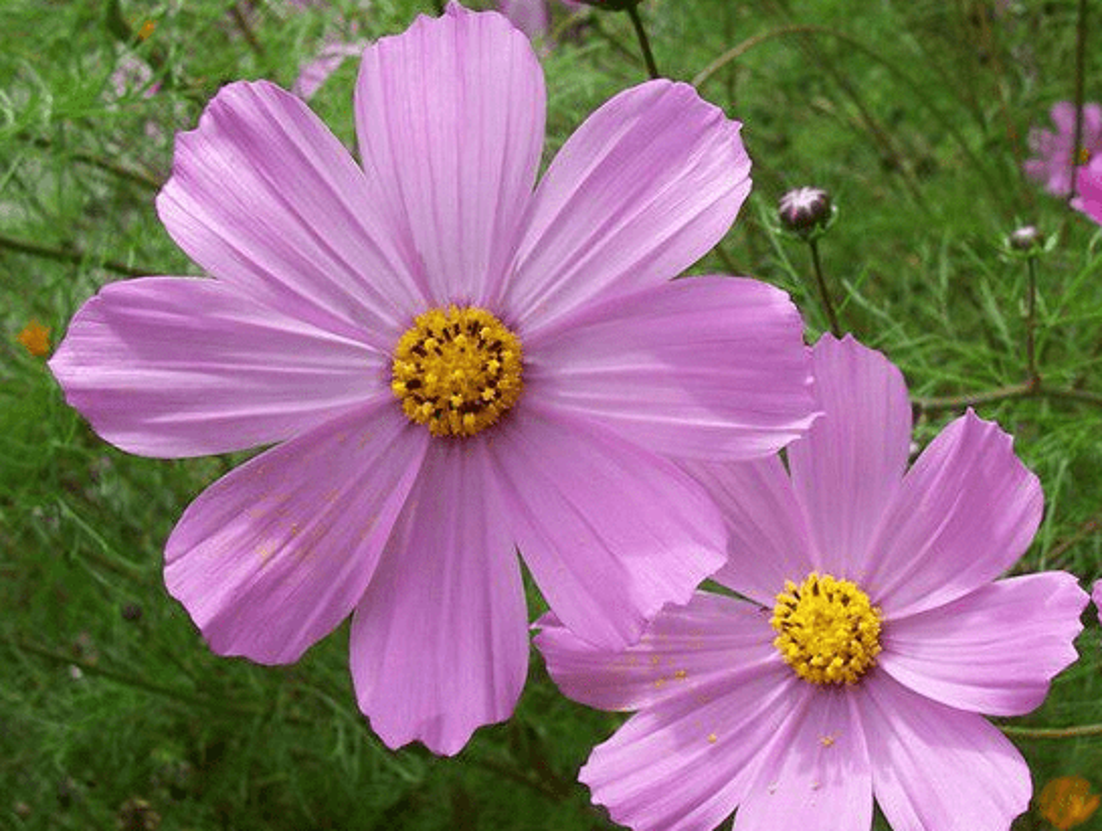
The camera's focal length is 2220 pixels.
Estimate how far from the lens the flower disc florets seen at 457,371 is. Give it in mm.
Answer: 219 millimetres
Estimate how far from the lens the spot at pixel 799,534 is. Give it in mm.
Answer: 227 millimetres
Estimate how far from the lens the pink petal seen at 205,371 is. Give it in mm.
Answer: 218 millimetres
